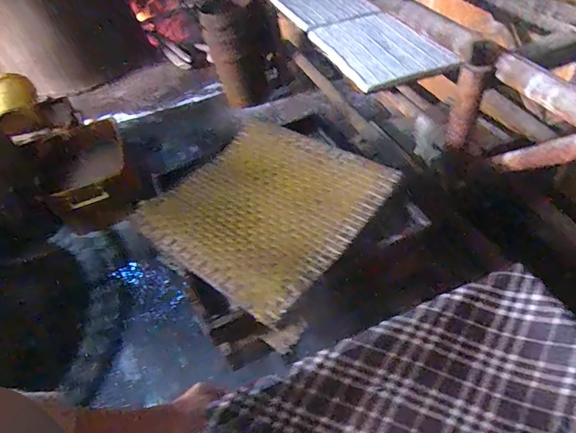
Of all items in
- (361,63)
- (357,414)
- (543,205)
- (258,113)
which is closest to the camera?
(357,414)

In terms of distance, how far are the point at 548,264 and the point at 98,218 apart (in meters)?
1.80

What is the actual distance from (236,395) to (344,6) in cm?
168.4

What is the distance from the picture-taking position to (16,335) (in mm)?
1115

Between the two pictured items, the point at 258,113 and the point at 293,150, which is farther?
the point at 258,113

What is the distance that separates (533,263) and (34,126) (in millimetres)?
2142

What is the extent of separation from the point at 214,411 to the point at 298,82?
2.17 metres

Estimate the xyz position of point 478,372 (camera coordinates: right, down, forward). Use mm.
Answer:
(287, 235, 602)

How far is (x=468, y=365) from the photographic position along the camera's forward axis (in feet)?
1.99

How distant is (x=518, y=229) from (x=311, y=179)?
710 mm

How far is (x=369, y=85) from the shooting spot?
1.61 metres

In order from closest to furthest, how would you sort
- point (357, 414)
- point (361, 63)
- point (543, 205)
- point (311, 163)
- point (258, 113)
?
point (357, 414)
point (311, 163)
point (543, 205)
point (361, 63)
point (258, 113)

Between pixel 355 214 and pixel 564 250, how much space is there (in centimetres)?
72.1

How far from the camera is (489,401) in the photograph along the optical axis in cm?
58.1

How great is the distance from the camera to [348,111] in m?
2.30

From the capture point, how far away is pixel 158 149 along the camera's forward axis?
2.42 metres

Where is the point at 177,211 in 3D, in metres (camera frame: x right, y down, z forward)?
(-0.273, -0.011, 0.985)

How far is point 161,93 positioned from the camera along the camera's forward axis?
2.74 m

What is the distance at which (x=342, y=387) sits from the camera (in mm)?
596

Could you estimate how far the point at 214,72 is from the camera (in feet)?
8.93

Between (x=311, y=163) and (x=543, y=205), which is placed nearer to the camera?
(x=311, y=163)

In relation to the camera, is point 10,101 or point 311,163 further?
point 10,101

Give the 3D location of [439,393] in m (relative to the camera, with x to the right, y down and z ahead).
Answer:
(0.224, 0.261, 0.591)
